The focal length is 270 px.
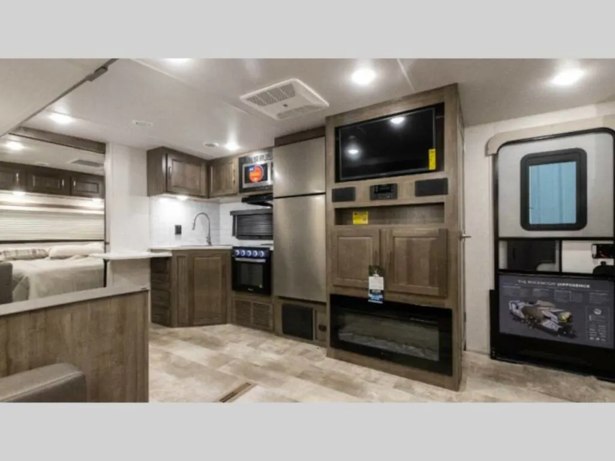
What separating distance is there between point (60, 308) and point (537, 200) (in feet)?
11.1

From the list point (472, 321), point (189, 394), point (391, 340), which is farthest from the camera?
point (472, 321)

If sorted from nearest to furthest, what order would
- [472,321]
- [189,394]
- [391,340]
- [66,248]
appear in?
1. [189,394]
2. [391,340]
3. [472,321]
4. [66,248]

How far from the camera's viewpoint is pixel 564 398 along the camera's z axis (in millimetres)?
1841

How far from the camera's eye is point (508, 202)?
2.50 m

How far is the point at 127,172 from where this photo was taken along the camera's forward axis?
11.0 ft

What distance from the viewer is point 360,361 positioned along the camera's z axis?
2.30 meters

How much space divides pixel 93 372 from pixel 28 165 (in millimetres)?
3416

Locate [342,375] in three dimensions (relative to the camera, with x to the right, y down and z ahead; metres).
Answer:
(0.27, 1.13, 2.13)

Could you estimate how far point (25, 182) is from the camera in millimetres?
3350

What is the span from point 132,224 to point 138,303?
7.70 ft

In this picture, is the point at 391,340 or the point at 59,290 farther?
the point at 59,290

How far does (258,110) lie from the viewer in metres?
2.28

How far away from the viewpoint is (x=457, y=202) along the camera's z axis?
195 centimetres

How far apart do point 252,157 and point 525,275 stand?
3071mm

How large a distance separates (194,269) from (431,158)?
284 cm

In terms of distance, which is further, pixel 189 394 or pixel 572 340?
pixel 572 340

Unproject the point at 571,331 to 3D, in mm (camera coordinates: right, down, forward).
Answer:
(2164, 825, 2238)

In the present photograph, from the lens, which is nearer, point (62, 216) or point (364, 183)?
point (364, 183)

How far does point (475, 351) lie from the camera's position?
2.61 meters

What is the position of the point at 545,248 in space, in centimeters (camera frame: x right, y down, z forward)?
(208, 15, 238)

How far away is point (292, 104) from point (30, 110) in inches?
70.0

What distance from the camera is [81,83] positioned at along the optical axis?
1.62 metres
